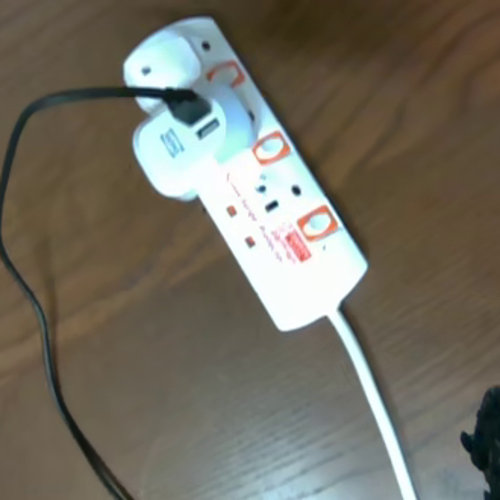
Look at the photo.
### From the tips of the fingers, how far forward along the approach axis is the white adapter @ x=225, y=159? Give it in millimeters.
In the pointing direction, the distance still to close between the jaws and the white adapter @ x=225, y=159 is 208 millimeters.

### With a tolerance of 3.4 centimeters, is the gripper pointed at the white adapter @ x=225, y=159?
yes

